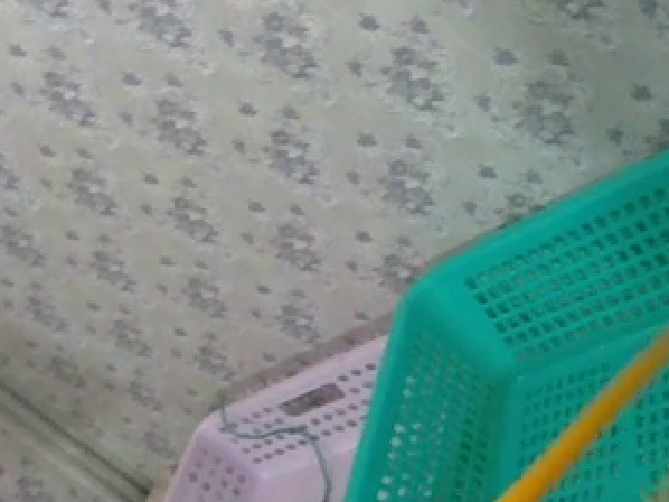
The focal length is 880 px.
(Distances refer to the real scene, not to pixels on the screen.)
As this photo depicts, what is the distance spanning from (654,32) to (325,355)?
39.4 centimetres

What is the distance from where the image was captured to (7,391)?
3.099 ft

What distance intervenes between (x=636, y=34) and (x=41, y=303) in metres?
0.589

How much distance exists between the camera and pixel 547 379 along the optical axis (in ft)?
2.047

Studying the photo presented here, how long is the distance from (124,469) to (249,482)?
0.874 ft

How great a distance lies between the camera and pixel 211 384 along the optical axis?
853 millimetres

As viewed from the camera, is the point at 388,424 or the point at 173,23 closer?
the point at 388,424

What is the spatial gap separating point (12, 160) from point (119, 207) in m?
0.093

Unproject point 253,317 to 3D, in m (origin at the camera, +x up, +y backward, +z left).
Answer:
(-0.059, -0.770, 0.070)

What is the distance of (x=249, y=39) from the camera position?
0.591 meters

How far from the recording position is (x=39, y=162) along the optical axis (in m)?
0.720

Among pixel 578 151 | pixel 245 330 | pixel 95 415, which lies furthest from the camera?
pixel 95 415

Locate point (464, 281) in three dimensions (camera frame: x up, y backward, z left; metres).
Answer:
(-0.023, -0.629, -0.094)

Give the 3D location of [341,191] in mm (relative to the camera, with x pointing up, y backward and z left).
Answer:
(42, -651, -6)

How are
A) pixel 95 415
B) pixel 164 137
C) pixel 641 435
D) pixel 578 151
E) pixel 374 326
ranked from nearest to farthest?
pixel 641 435, pixel 578 151, pixel 164 137, pixel 374 326, pixel 95 415

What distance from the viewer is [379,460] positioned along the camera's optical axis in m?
0.532

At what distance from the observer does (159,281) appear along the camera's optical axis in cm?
77.4

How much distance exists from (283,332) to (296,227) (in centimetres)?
12.6

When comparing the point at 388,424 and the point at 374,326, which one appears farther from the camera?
the point at 374,326

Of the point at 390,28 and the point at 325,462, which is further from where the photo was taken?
the point at 325,462

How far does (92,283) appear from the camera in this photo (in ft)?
2.631

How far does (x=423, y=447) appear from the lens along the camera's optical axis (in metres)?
0.564

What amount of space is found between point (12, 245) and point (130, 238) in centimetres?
12.7
